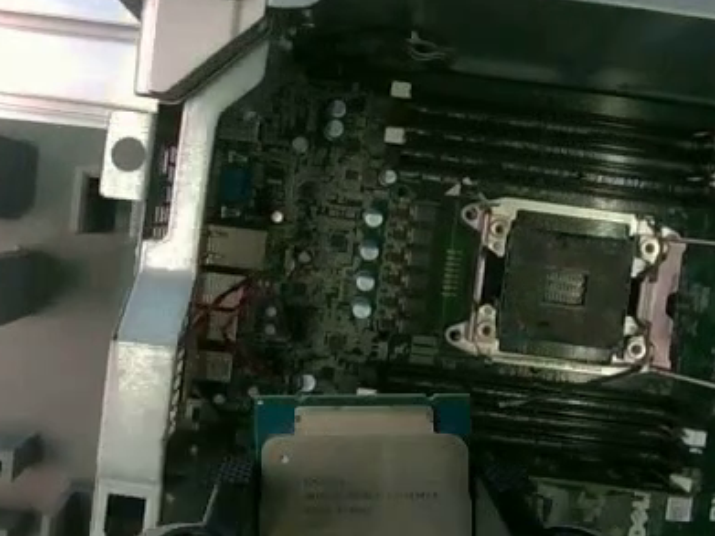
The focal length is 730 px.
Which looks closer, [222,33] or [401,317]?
[222,33]

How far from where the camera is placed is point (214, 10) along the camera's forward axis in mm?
179

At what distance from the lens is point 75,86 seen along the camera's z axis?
1.105 feet

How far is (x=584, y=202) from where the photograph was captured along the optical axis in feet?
1.113

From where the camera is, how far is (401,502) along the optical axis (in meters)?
0.153

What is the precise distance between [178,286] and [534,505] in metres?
0.106

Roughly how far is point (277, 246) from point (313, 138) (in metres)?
0.053

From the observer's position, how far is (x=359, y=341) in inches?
13.37

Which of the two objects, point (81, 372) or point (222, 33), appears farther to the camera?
point (81, 372)

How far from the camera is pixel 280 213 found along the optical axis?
12.99 inches

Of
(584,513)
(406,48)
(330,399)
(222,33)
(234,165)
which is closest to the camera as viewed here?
(330,399)

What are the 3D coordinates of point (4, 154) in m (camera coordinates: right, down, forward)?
(-0.157, -0.050, 0.311)

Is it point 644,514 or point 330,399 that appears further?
point 644,514

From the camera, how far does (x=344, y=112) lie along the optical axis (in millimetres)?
330

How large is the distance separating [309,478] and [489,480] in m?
0.036

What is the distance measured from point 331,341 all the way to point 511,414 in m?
0.090

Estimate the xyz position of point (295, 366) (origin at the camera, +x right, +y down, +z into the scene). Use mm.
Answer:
(-29, 45, 339)

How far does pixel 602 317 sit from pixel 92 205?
23.6cm

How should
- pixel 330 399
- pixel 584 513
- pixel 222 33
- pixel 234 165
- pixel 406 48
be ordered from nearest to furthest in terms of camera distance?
pixel 330 399 → pixel 222 33 → pixel 406 48 → pixel 234 165 → pixel 584 513

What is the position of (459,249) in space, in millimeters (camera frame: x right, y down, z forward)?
(47, -9, 338)

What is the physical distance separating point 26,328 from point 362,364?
16.0 centimetres

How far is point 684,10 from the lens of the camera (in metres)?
0.185

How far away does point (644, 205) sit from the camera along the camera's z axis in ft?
1.119
